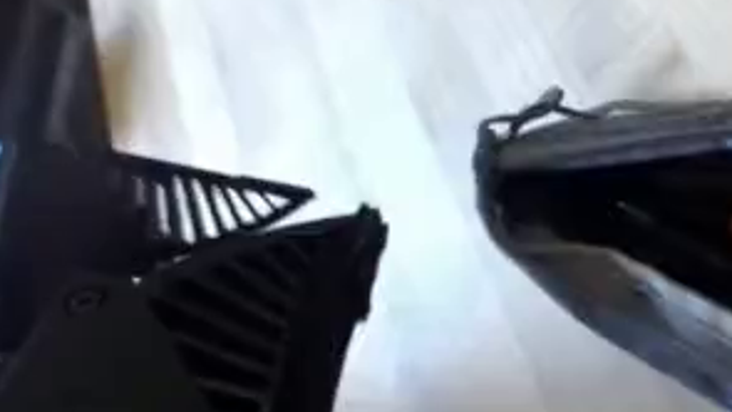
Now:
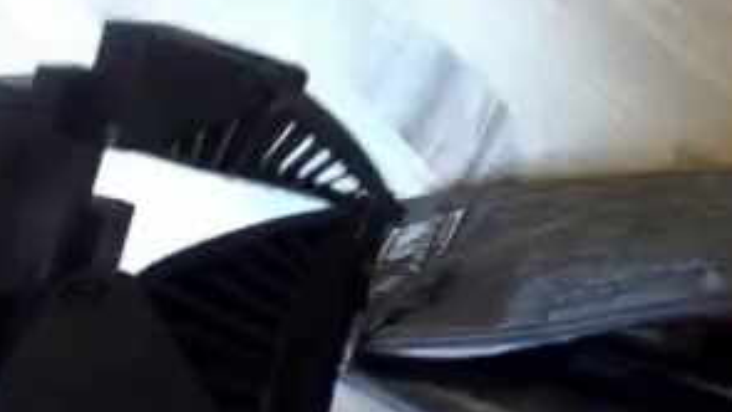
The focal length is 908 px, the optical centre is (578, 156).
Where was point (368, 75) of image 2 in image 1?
[593, 58]
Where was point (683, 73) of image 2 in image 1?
out of view
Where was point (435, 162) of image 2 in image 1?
hidden
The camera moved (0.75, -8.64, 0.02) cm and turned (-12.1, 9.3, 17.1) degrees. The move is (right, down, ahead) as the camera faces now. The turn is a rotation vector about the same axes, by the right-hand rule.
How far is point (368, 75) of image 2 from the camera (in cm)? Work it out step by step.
Match in image 1: (593, 58)
Lens distortion: small
Without the rotation = (593, 58) rotated by (12.1, -9.3, -17.1) degrees = (382, -121)
Parallax in y = -121 − 75 = -196 px
Pixels from centre = -121 − 156 = -277 px
Depth = (focal length × move down − pixels from centre × move ahead) / parallax = (908 × (-8.64) − (-277) × 0.02) / (-196) = (-7845.12 − (-5.54)) / (-196) = -7839.58 / (-196) = 40.0 cm
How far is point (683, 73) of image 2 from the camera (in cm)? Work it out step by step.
Match in image 1: out of view, so can't triangulate
Depth ≈ 32.2 cm
